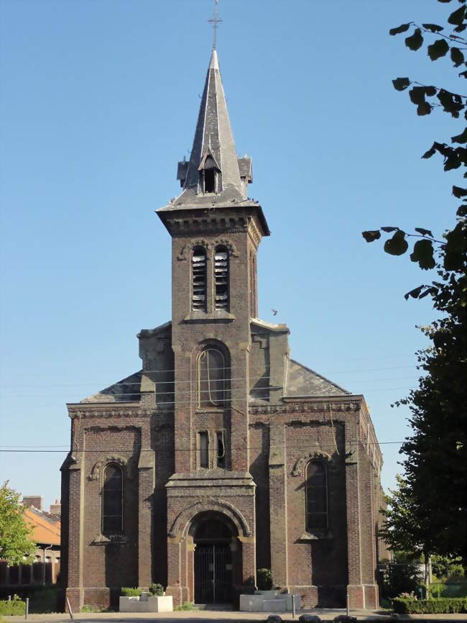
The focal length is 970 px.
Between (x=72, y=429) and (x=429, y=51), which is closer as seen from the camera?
(x=429, y=51)

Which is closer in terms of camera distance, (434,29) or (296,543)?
(434,29)

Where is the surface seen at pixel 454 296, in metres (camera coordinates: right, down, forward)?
(3.08, -0.21, 13.49)

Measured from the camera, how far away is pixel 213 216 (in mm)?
46156

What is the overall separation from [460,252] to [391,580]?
40.0m

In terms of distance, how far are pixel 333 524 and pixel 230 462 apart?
5.33 meters

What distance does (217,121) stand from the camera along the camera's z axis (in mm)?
48938

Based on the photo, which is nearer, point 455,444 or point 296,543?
point 455,444

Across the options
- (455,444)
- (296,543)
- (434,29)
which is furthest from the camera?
(296,543)

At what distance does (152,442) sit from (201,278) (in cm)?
814

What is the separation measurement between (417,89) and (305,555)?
35.8 metres

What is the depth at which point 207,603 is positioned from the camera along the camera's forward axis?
141 ft

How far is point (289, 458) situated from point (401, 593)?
9.23m

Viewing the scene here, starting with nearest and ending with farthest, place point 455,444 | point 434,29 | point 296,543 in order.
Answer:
point 434,29, point 455,444, point 296,543

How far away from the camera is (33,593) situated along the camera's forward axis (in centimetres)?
5412

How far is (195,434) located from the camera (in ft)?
146

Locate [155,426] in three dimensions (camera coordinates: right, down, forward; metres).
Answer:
(-3.63, 5.37, 45.06)

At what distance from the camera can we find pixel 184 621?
34750mm

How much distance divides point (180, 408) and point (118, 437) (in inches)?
128

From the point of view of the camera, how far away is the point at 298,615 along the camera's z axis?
38406mm

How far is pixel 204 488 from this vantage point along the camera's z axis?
43.2m

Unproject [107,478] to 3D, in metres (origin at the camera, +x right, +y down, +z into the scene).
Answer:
(-5.87, 7.77, 45.03)

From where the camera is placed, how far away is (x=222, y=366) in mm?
45500
